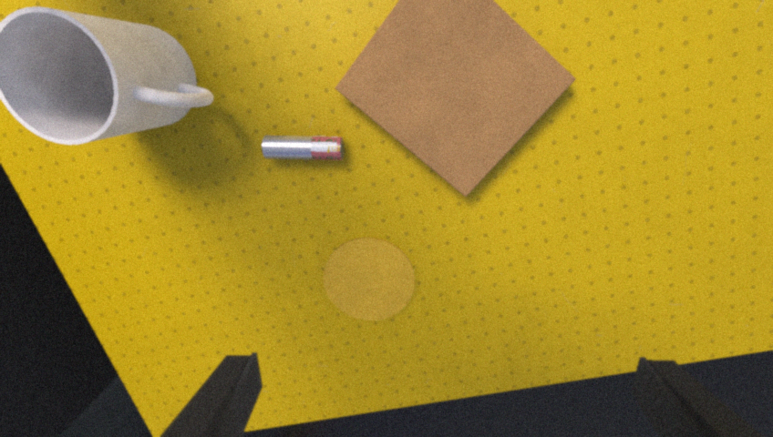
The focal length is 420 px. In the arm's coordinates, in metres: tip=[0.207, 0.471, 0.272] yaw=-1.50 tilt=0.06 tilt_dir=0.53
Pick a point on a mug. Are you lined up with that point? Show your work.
Mug: at (78, 79)
Going straight down, the gripper lands at: (421, 155)
Gap right in the picture ≈ -0.284 m
Gap up in the picture ≈ 0.067 m
Picture right, in the arm's axes = (cos(yaw), sin(yaw)) = (cos(-1.50), sin(-1.50)) = (0.071, -0.997)
Picture up, in the arm's axes = (-sin(yaw), cos(yaw)) = (0.997, 0.071)
Move = gap right × picture right + gap up × picture up = -0.284 × (0.071, -0.997) + 0.067 × (0.997, 0.071) = (0.047, 0.288) m
Target = tip + move = (0.207, 0.471) + (0.047, 0.288) = (0.254, 0.759) m
Length of the move = √(0.047² + 0.288²) = 0.292 m
Lined up (within 0.02 m)? 0.292 ≥ 0.02, so no
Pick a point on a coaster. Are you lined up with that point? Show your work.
Coaster: at (369, 279)
Going straight down, the gripper lands at: (421, 155)
Gap right in the picture ≈ -0.051 m
Gap up in the picture ≈ -0.130 m
Picture right, in the arm's axes = (cos(yaw), sin(yaw)) = (cos(-1.50), sin(-1.50)) = (0.071, -0.997)
Picture up, in the arm's axes = (-sin(yaw), cos(yaw)) = (0.997, 0.071)
Move = gap right × picture right + gap up × picture up = -0.051 × (0.071, -0.997) + (-0.130) × (0.997, 0.071) = (-0.133, 0.042) m
Target = tip + move = (0.207, 0.471) + (-0.133, 0.042) = (0.074, 0.513) m
Length of the move = √((-0.133)² + 0.042²) = 0.139 m
Lined up (within 0.02 m)? 0.139 ≥ 0.02, so no
